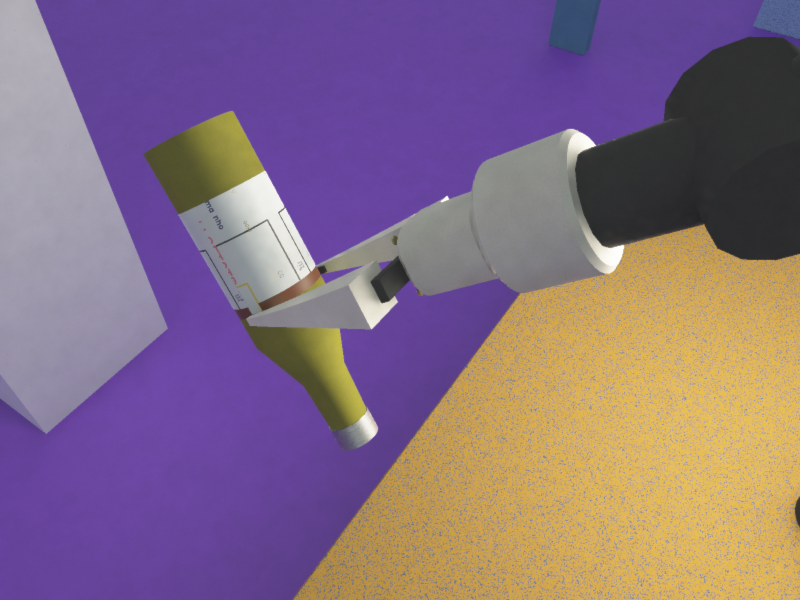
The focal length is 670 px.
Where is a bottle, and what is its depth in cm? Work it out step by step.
Location: (258, 260)
Opposite edges: (186, 130), (357, 447)
Size in the image = √((357 − 186)² + (447 − 130)²) = 360 px
Real size ≈ 23.0 cm
Depth = focal length × real size / size in the image = 670 × 23.0 / 360 = 42.8 cm
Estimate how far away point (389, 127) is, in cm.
223.5
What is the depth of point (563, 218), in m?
0.288
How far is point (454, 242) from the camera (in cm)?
32.9
